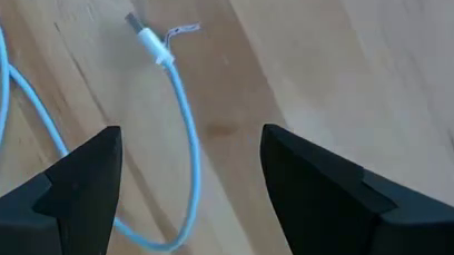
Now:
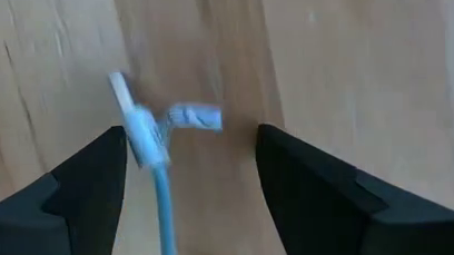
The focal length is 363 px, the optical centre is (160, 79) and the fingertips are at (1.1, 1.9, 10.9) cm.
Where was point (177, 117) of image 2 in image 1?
[172, 32]
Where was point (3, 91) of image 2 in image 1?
[58, 54]
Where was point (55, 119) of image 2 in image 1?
[97, 64]
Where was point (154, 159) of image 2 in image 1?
[163, 56]
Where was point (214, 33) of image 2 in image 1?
out of view
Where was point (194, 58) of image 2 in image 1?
out of view
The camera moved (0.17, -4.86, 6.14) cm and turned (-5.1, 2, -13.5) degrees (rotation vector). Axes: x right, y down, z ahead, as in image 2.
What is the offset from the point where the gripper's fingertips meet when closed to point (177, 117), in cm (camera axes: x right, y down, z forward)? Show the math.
Match in image 1: (172, 32)
Lens distortion: small
Without the rotation = (172, 32) rotated by (5.1, -2, 13.5) degrees = (174, 2)
Disparity in y = 2 − 117 = -115 px
Pixels from centre = 2 − 79 = -77 px
Depth = (focal length × move down − pixels from centre × move ahead) ÷ disparity = (363 × (-4.86) − (-77) × 6.14) ÷ (-115) = (-1764.18 − (-472.78)) ÷ (-115) = -1291.4 ÷ (-115) = 11.2 cm
Right of the camera = (x − centre x) × depth ÷ focal length = (177 − 160) × 11.2 ÷ 363 = 0.5 cm
Down from the camera = (y − centre y) × depth ÷ focal length = (117 − 79) × 11.2 ÷ 363 = 1.2 cm
From the fingertips = (right, down, depth) − fingertips = (0.5, 1.2, 11.2) − (1.1, 1.9, 10.9) = (-0.6, -0.7, 0.3) cm
If I closed now, would that point be between the fingertips? yes
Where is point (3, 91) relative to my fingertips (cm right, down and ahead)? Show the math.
Match in image 1: (58, 54)
Lens distortion: small
Without the rotation = (58, 54) rotated by (5.1, -2, 13.5) degrees = (56, -4)
Disparity in y = -4 − 91 = -95 px
Pixels from centre = -4 − 79 = -83 px
Depth = (focal length × move down − pixels from centre × move ahead) ÷ disparity = (363 × (-4.86) − (-83) × 6.14) ÷ (-95) = (-1764.18 − (-509.62)) ÷ (-95) = -1254.56 ÷ (-95) = 13.2 cm
Right of the camera = (x − centre x) × depth ÷ focal length = (3 − 160) × 13.2 ÷ 363 = -5.7 cm
Down from the camera = (y − centre y) × depth ÷ focal length = (91 − 79) × 13.2 ÷ 363 = 0.4 cm
From the fingertips = (right, down, depth) − fingertips = (-5.7, 0.4, 13.2) − (1.1, 1.9, 10.9) = (-6.8, -1.5, 2.3) cm
If I closed now, would that point be between the fingertips? no
